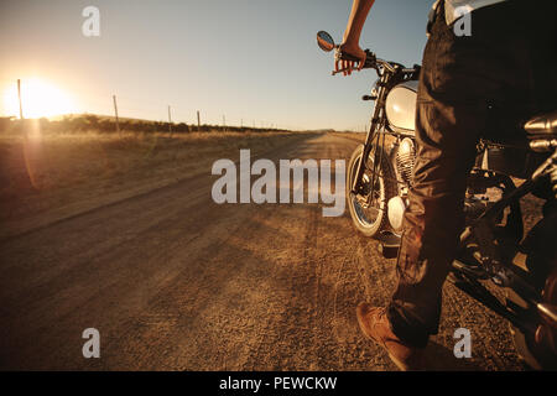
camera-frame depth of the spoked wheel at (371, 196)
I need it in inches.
60.0

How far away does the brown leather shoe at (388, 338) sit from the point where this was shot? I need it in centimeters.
92.5

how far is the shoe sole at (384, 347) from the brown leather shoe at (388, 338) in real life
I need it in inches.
1.4

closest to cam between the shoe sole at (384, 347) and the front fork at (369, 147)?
shoe sole

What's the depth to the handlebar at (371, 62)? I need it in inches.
58.1

